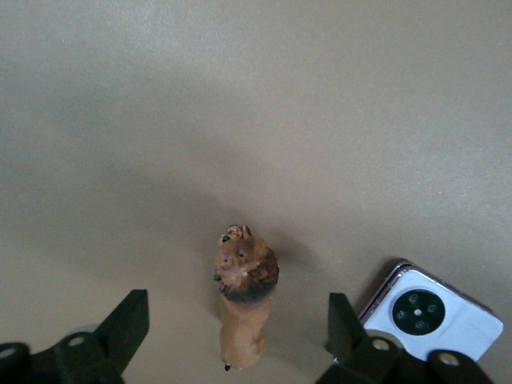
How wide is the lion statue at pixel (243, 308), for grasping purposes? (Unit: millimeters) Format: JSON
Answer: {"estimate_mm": 27}
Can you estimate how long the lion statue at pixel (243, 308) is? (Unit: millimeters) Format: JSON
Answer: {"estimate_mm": 84}
